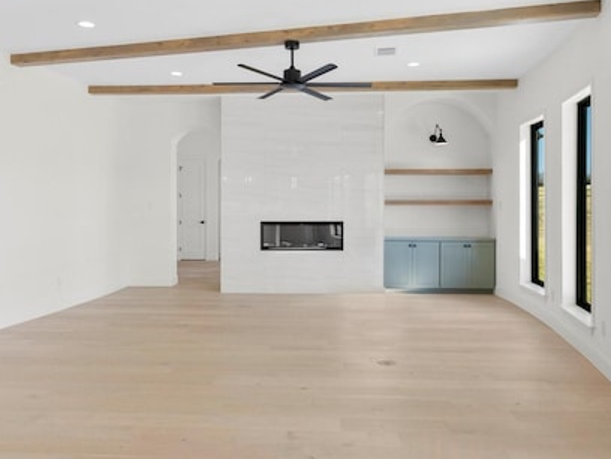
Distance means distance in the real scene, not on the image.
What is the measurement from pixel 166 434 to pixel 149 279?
17.3 feet

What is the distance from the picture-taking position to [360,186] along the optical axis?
292 inches

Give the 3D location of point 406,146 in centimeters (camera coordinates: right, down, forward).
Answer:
(149, -124, 794)

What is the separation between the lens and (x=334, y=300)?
688cm

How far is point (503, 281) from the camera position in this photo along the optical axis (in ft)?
23.2

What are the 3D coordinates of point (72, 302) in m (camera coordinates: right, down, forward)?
(-2.82, 0.87, 6.44)

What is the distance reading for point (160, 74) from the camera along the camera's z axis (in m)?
6.06

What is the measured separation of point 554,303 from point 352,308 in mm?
2180

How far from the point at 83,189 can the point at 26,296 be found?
5.15ft

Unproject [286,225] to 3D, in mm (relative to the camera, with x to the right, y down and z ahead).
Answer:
(-268, -63, 7495)

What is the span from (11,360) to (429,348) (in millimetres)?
3380

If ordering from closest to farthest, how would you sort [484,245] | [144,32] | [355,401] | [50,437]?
[50,437], [355,401], [144,32], [484,245]

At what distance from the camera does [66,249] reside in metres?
6.32

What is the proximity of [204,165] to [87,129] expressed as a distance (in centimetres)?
429

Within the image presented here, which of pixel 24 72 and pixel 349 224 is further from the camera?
pixel 349 224

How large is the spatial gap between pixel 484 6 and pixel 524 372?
106 inches

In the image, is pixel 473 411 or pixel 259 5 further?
pixel 259 5

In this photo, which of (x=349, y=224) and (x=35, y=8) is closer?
(x=35, y=8)

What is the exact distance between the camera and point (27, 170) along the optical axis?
558 centimetres

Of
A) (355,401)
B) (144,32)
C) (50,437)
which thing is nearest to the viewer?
(50,437)

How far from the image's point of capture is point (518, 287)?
6456 millimetres

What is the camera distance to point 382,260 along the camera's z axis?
746 cm

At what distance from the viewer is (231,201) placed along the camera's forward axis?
7411 millimetres
